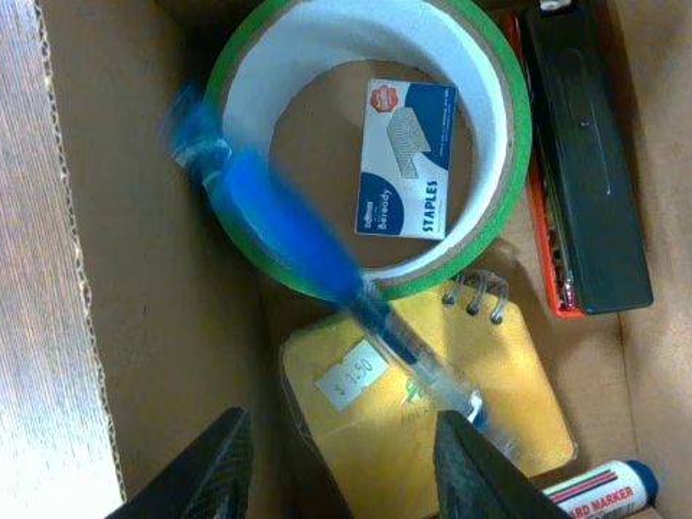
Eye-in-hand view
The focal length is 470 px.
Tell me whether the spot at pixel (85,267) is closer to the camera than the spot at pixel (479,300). yes
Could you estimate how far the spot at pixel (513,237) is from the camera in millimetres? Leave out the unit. 172
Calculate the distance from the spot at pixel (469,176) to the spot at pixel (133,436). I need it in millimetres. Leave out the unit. 124
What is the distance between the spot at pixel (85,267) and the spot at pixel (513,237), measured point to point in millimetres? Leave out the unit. 141
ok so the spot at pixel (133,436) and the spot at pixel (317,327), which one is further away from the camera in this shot spot at pixel (317,327)
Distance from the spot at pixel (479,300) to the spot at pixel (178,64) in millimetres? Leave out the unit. 120
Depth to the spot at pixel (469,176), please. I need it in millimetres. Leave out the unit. 158
